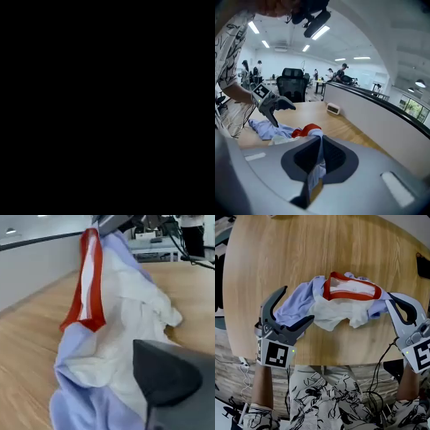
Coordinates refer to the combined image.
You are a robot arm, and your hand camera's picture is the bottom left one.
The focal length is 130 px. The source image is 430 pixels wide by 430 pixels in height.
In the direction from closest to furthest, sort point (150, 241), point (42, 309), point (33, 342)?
point (33, 342), point (42, 309), point (150, 241)

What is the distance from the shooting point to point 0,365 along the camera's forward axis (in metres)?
0.23

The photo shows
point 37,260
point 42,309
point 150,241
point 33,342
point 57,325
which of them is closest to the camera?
point 33,342

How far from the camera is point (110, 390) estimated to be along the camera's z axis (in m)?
0.20

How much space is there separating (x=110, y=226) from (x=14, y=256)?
17.76 inches

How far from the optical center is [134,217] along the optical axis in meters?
0.23

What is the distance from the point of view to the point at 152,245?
4.627ft

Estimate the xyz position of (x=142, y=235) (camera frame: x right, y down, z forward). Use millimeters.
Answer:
(724, -1478, 2115)

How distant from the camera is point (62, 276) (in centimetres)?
73.2

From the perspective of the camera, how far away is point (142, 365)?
8.8cm

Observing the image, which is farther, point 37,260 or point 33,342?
point 37,260

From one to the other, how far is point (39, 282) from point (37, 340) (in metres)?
0.40

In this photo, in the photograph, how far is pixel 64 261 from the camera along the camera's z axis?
0.72 m

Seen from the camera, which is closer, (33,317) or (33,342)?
(33,342)

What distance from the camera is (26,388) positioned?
20.2 cm

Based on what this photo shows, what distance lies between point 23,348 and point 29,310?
19.8 cm

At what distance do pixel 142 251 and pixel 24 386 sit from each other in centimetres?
156.9

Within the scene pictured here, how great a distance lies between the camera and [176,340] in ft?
0.92

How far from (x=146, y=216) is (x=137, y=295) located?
160 millimetres

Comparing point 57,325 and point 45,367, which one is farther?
point 57,325

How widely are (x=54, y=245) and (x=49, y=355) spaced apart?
0.63 m

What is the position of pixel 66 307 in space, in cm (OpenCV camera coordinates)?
(-13.1, -4.6, 42.7)

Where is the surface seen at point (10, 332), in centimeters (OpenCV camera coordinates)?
(-26.8, 4.5, 32.4)
